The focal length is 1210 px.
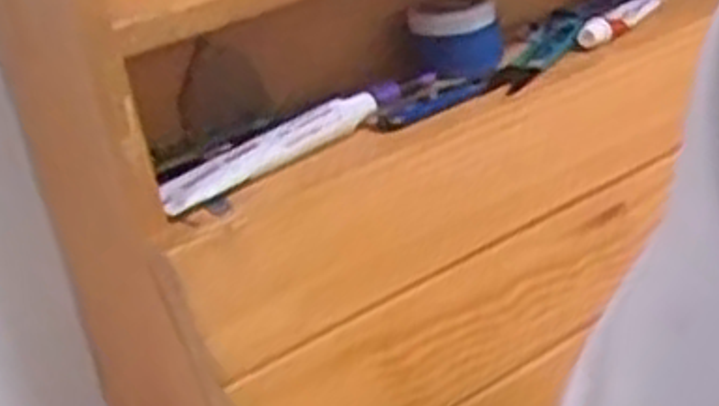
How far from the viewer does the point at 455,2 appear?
27.52 inches

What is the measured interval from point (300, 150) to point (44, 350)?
19.8 cm

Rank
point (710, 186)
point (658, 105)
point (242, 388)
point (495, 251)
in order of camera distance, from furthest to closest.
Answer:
point (658, 105), point (495, 251), point (242, 388), point (710, 186)

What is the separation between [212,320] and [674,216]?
0.248 m

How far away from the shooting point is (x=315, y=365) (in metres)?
0.544

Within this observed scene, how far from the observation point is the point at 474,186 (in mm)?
591

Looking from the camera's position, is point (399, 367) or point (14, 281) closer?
point (399, 367)

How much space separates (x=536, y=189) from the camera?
1.999 feet

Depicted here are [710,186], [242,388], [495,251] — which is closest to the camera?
[710,186]

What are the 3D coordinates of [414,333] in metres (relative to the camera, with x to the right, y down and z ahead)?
(0.026, 0.061, 0.569)

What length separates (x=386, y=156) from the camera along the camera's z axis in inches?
23.05

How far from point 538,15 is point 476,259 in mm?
218

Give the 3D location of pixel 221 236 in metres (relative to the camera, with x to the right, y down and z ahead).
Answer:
(-0.059, 0.014, 0.539)

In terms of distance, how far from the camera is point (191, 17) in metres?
0.523

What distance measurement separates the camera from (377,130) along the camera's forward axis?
0.612 meters

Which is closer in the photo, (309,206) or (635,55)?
(309,206)

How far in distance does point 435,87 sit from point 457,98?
0.022 m

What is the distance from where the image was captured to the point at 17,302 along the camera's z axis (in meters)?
0.659

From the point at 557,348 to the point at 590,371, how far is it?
0.279 m

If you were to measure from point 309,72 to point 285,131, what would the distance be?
8.1cm

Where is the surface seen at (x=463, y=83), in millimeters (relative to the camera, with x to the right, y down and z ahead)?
(56, -65, 653)

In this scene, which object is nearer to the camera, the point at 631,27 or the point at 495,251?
the point at 495,251

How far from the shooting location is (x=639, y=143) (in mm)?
646
